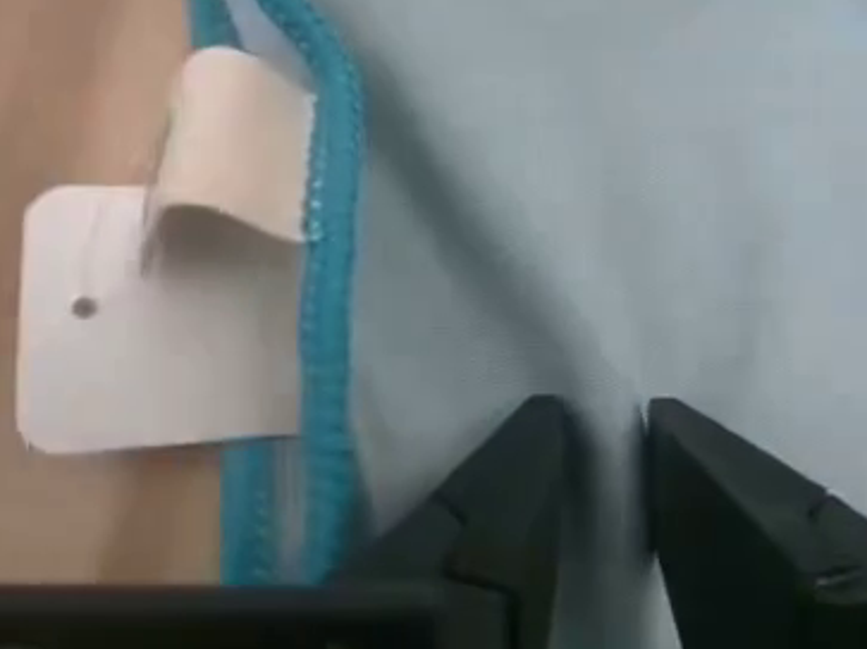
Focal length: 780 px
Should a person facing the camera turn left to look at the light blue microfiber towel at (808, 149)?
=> yes
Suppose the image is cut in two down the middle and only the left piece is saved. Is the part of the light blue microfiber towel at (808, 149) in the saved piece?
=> no
